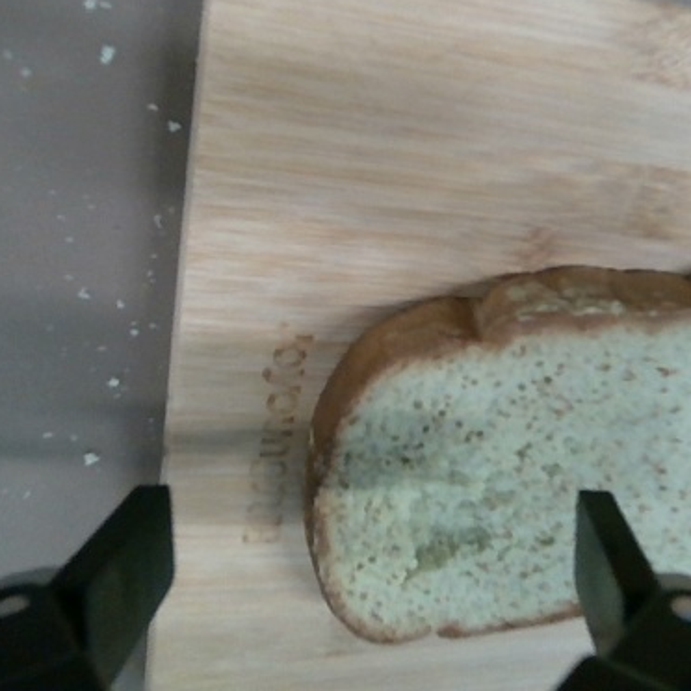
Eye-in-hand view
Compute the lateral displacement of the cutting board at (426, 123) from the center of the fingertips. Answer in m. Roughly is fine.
Right 0.01 m
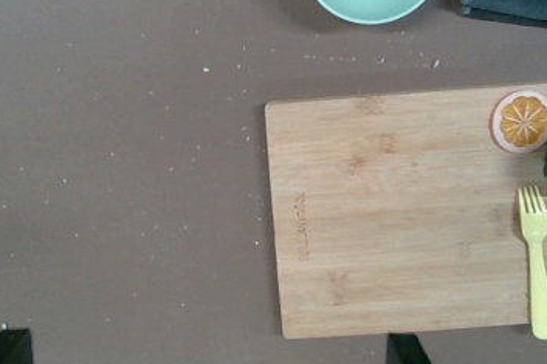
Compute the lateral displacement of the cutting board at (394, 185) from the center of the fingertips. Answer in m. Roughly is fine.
Right 0.14 m
